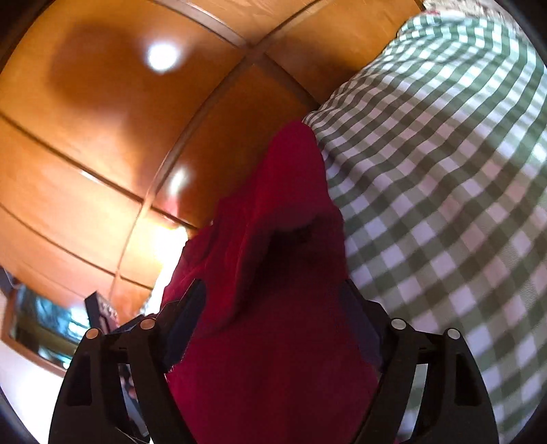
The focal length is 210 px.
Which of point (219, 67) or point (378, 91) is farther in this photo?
point (219, 67)

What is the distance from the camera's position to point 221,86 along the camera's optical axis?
311 millimetres

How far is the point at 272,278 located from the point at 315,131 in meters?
0.21

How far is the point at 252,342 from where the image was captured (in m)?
0.15

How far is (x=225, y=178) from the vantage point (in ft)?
1.47

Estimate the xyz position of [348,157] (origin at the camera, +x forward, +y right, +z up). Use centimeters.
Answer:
(21.1, 8.0, 7.6)

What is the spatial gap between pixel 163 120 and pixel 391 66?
406 mm

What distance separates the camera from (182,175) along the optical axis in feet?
1.39

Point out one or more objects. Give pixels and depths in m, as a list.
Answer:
- green-and-white checked cover [444,204]: 0.119 m

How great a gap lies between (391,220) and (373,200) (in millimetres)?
28

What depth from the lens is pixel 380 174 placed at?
0.17 meters

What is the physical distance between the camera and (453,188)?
11.5 centimetres

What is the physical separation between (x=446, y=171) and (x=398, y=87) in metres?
0.15

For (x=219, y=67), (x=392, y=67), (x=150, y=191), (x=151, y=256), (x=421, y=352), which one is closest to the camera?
(x=421, y=352)

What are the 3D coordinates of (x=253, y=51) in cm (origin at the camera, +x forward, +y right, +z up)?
(27.0, -3.8, 30.8)

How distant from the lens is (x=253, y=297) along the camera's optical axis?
17.9 cm

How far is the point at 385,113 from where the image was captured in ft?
0.63

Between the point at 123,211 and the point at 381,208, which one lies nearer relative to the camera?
the point at 381,208
